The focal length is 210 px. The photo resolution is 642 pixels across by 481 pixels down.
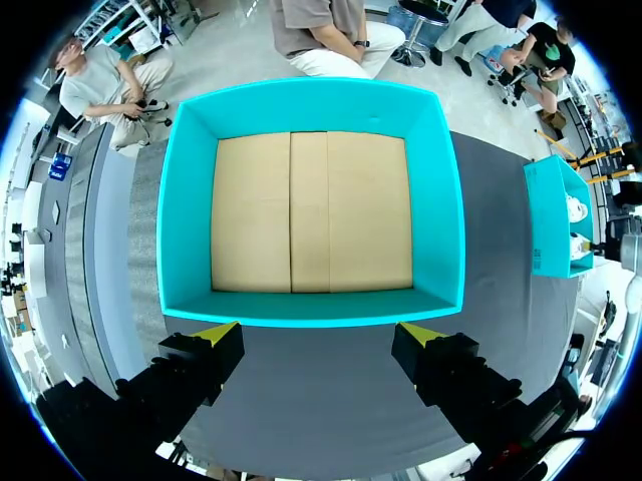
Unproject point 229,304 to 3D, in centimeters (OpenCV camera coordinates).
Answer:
(-12.1, 7.9, 26.0)

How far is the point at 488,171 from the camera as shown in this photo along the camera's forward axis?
0.351 m

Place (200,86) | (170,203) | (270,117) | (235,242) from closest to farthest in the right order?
(170,203) < (270,117) < (235,242) < (200,86)

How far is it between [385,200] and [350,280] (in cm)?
14.6

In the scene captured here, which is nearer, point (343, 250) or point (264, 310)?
point (264, 310)

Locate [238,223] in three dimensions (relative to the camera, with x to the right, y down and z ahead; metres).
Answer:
(-0.137, -0.037, 0.339)

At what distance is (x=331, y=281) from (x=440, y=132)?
0.279 m

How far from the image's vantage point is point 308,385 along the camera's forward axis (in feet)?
1.129

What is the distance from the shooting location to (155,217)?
0.349 m

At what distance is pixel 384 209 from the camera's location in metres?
0.344

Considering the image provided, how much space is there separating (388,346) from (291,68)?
1.629 m

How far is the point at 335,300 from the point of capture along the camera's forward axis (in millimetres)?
296

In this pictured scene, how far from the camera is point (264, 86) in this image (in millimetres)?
214

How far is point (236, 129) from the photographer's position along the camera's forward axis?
31.4 centimetres

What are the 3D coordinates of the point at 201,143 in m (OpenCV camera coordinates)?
(-0.196, -0.169, 0.283)

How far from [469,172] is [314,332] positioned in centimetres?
44.9

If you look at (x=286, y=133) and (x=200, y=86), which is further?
(x=200, y=86)

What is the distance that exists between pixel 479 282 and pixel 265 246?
43.3cm

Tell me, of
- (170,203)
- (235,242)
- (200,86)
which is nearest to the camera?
(170,203)

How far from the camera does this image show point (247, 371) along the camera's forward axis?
1.126 ft

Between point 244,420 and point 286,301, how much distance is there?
1.161 ft

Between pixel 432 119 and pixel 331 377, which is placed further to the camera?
pixel 331 377

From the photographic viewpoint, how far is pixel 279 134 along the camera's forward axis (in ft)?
1.114
